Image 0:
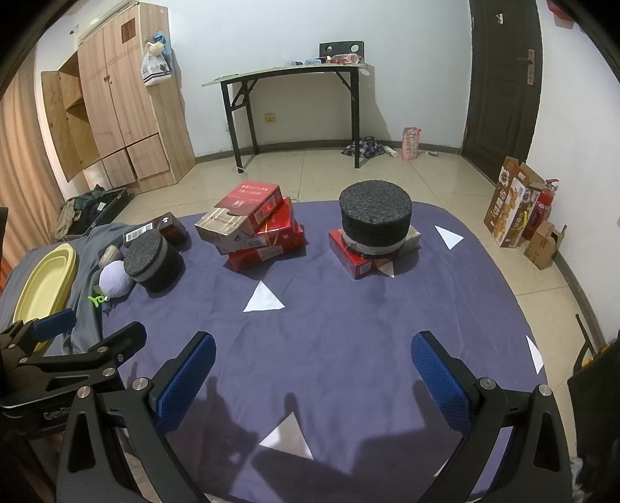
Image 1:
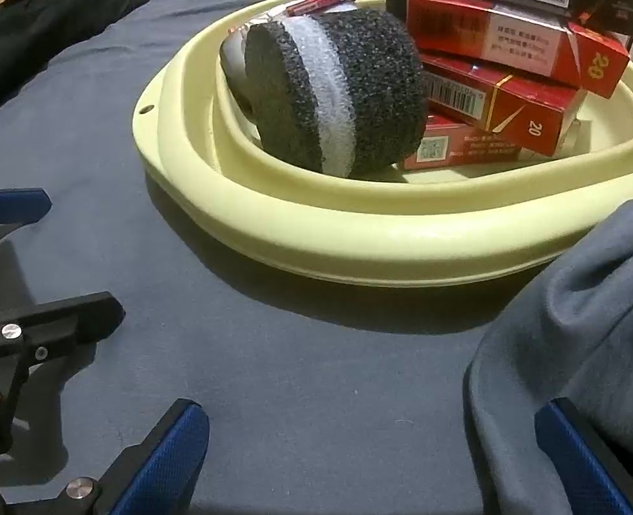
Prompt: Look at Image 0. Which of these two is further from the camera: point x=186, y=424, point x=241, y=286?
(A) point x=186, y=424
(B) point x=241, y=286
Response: B

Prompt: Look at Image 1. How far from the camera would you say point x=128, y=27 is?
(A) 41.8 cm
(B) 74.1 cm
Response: A

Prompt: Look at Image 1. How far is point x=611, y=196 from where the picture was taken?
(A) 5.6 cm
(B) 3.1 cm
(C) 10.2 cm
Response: C

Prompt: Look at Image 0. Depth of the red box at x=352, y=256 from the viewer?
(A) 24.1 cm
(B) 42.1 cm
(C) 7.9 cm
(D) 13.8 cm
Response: A

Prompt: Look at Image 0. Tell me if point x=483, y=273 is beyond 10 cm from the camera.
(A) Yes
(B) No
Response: A

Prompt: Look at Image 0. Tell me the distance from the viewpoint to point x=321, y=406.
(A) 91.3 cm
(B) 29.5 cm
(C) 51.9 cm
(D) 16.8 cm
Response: D

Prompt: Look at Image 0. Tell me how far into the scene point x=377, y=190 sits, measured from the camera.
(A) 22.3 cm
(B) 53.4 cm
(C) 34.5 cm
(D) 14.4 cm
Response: A

